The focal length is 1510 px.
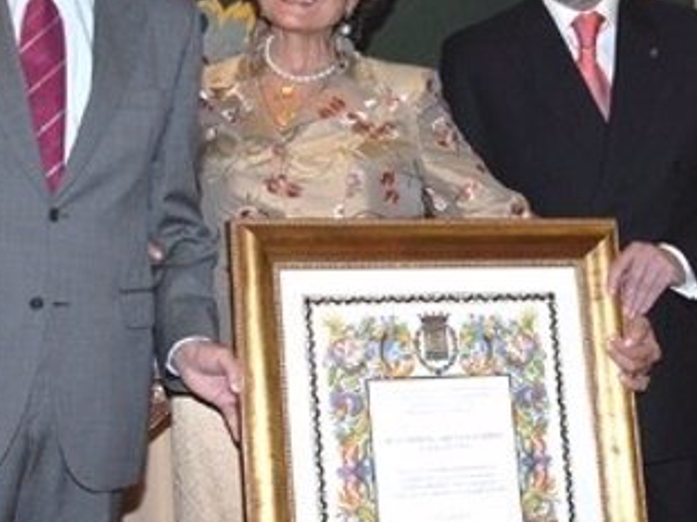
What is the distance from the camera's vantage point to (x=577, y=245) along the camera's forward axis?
98.9 inches

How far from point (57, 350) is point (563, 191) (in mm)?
1089

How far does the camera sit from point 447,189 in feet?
9.13

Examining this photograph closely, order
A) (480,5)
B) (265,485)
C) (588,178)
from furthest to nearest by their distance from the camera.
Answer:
(480,5)
(588,178)
(265,485)

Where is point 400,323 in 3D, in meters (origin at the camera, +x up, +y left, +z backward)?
(-0.10, -0.08, -2.37)

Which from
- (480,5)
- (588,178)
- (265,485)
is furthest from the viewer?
(480,5)

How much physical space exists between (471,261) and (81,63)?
0.72m

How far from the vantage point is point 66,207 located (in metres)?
2.34

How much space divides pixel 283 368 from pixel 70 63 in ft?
2.09

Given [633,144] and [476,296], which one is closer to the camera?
[476,296]

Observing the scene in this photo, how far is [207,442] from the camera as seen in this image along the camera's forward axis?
2.85 metres

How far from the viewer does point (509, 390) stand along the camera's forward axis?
2425 millimetres

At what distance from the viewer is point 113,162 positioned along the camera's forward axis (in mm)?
2392

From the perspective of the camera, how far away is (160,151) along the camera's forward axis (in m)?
2.53

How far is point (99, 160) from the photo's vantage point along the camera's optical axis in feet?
7.80

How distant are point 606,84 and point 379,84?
48 centimetres

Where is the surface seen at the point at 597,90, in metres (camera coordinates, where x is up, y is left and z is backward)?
(0.34, -0.49, -3.00)

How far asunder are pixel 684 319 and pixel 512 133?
1.60 feet

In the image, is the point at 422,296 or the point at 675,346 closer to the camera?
the point at 422,296

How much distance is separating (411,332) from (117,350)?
0.47m

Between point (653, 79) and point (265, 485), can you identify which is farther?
point (653, 79)

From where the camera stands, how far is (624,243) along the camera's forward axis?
2938 millimetres

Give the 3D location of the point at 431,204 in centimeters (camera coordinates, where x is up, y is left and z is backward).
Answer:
(11, -15, -283)
